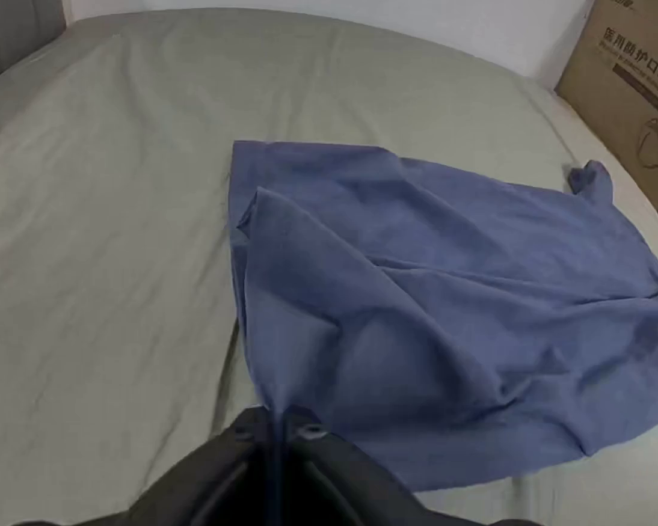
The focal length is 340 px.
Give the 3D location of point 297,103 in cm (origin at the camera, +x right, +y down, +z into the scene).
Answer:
(-3.4, -19.7, 39.2)

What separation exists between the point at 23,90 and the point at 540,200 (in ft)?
2.435

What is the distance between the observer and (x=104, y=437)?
14.2cm

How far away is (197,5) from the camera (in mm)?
675

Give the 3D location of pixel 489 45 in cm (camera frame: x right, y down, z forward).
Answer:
(50.5, -63.9, 83.1)

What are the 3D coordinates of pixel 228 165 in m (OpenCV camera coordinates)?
(-0.089, -0.090, 0.294)

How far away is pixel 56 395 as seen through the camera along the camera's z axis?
145 millimetres

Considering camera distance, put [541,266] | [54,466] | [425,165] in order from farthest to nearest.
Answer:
1. [425,165]
2. [541,266]
3. [54,466]

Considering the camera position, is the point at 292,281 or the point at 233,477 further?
the point at 292,281

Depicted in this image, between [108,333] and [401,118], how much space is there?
41.1cm

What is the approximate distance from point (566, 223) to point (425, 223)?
21.9cm

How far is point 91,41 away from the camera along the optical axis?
47.8cm

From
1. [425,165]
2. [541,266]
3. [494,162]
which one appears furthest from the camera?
[494,162]

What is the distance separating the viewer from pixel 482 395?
0.618ft

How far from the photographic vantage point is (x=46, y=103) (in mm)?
317

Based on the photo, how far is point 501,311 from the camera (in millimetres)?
236

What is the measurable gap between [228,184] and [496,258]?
9.30 inches

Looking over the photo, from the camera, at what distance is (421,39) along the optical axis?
2.615 feet

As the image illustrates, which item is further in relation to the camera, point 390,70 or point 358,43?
point 358,43

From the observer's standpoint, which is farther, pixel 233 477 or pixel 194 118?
pixel 194 118

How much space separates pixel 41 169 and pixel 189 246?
0.197m

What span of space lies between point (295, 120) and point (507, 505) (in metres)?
0.400

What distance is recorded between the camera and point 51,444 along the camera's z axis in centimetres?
12.8
